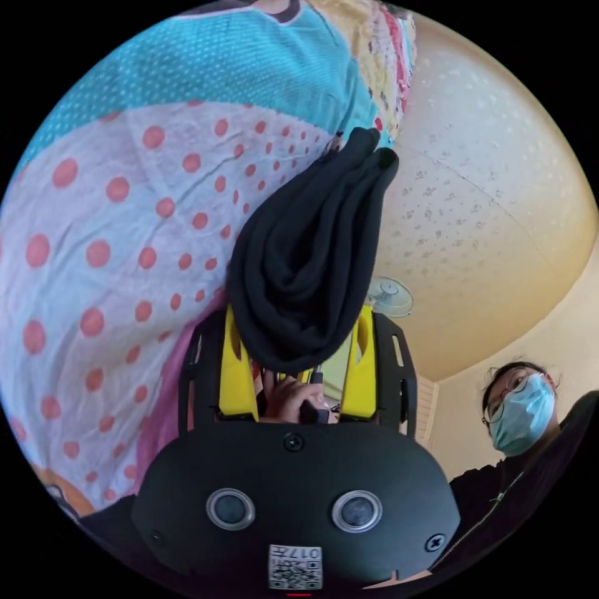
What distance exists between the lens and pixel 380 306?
140.2 centimetres
